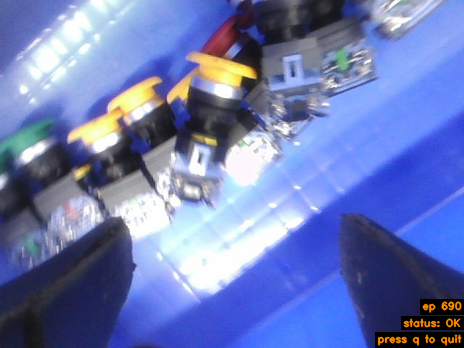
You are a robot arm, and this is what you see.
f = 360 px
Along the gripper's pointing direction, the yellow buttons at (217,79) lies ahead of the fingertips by three inches.
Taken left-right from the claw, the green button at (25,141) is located five inches left.
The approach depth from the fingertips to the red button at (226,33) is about five inches.
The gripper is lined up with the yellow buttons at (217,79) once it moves zero inches left and two inches up.
